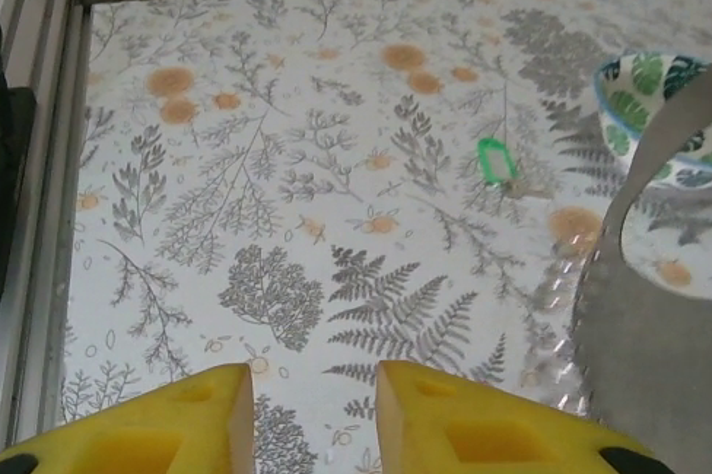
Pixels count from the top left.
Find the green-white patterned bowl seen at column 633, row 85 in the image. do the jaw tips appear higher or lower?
lower
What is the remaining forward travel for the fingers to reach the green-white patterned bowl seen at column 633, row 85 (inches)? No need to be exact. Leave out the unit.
13
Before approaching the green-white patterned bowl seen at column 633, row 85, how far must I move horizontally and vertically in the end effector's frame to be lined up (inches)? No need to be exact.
10 to the right / 2 down
